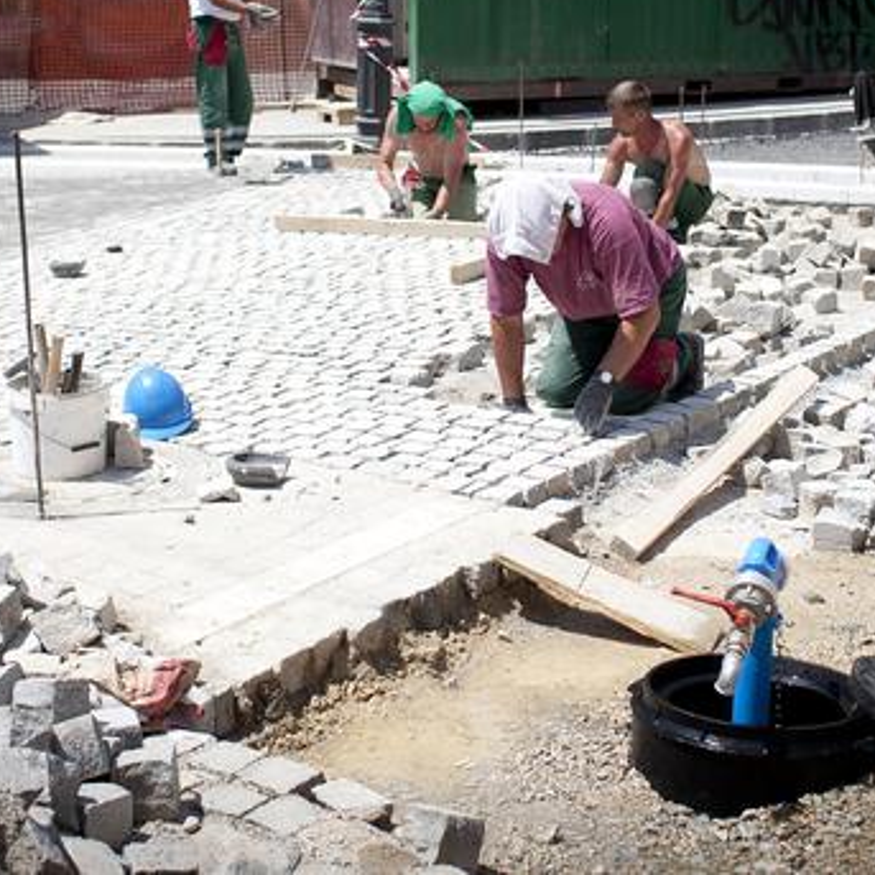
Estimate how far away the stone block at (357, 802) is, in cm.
420.3
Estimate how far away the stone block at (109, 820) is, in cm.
395.1
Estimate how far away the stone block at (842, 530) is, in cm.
644.5
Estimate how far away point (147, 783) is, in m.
4.094
